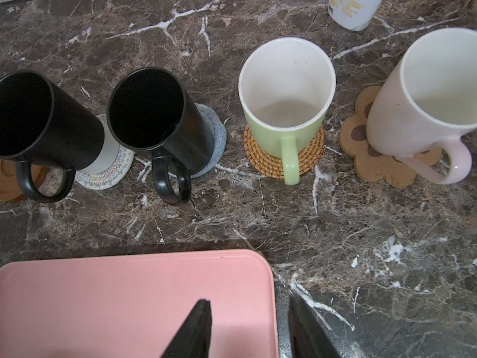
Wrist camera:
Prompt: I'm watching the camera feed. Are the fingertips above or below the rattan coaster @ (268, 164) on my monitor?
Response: below

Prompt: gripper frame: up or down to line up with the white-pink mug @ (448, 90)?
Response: up

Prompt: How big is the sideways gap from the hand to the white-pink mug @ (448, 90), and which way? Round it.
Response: 19 cm to the right

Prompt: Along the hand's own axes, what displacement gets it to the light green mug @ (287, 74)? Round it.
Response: 4 cm to the right / 9 cm up / 18 cm forward

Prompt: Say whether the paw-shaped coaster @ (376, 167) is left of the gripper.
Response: nope

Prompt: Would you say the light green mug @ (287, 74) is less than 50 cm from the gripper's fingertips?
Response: yep

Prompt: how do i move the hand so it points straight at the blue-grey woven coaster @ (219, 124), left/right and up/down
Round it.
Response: 4 cm to the left / 3 cm up

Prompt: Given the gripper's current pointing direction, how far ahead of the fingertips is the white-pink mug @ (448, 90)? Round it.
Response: about 16 cm

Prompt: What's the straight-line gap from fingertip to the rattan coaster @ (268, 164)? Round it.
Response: about 20 cm

